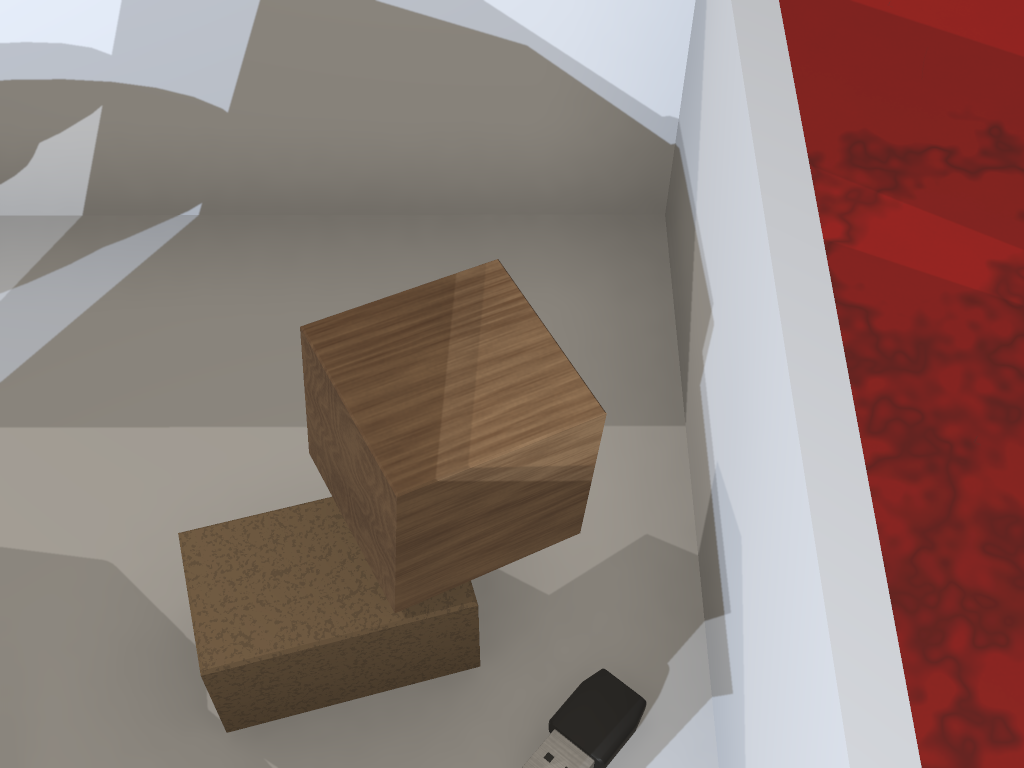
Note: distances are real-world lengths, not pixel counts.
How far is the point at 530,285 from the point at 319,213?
0.071 meters

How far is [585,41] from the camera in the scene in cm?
36.2

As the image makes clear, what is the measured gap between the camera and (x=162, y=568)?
346 millimetres

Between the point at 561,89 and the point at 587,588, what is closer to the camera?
the point at 587,588

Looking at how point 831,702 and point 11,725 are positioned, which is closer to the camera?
point 831,702

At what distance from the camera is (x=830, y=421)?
0.762 feet

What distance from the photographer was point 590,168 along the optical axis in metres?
0.401

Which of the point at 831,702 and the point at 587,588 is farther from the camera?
the point at 587,588

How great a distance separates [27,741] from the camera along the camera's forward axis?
319 millimetres

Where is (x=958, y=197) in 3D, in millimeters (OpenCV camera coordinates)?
(141, -59, 426)

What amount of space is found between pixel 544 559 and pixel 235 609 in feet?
0.277

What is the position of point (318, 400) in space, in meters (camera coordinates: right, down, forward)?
(-0.042, 0.004, 0.293)

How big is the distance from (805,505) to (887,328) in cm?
18.5

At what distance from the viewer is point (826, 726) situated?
0.211 m

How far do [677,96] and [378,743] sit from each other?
0.631 ft

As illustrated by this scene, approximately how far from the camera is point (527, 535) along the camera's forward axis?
0.988ft

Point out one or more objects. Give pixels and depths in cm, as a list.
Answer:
- cube (449, 430): 27.1 cm

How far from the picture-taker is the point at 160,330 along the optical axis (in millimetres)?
390
